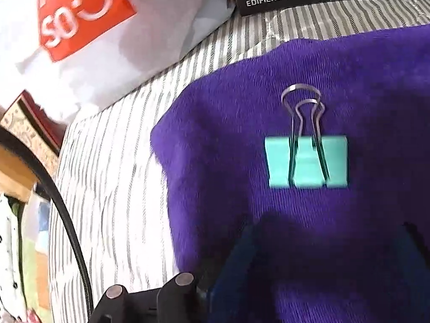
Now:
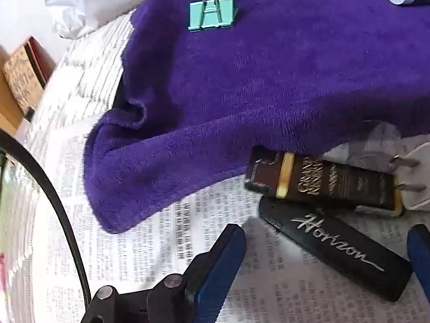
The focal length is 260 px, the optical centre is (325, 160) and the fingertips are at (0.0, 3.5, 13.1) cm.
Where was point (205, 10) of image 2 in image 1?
[297, 155]
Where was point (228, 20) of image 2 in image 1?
[340, 177]
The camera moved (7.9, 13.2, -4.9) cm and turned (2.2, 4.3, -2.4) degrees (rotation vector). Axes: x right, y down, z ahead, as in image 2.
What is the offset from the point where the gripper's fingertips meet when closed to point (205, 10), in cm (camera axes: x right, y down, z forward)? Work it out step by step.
In image 1: (297, 155)
Lens distortion: too large to triangulate
Depth by eye ≈ 17.8 cm
Right of the camera ≈ -10.2 cm
Down from the camera ≈ -12.8 cm
Offset = (right, down, depth) - fingertips = (-10.2, -12.8, 17.8) - (0.0, 3.5, 13.1) = (-10.2, -16.3, 4.7) cm
Between the fingers? no
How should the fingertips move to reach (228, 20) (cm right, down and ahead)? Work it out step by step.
In image 1: (340, 177)
Lens distortion: too large to triangulate
Depth by eye ≈ 18.5 cm
Right of the camera ≈ -8.2 cm
Down from the camera ≈ -11.7 cm
Offset = (right, down, depth) - fingertips = (-8.2, -11.7, 18.5) - (0.0, 3.5, 13.1) = (-8.2, -15.2, 5.4) cm
Between the fingers? no
